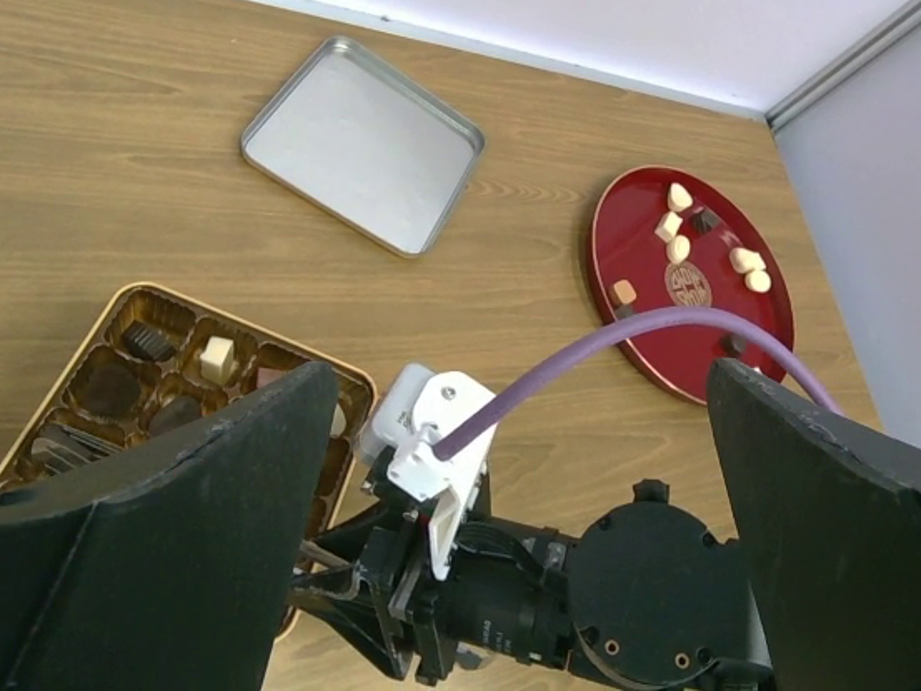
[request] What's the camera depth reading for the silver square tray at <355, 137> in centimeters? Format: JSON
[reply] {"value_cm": 62}
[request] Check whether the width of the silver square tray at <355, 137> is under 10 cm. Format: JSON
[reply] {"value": false}
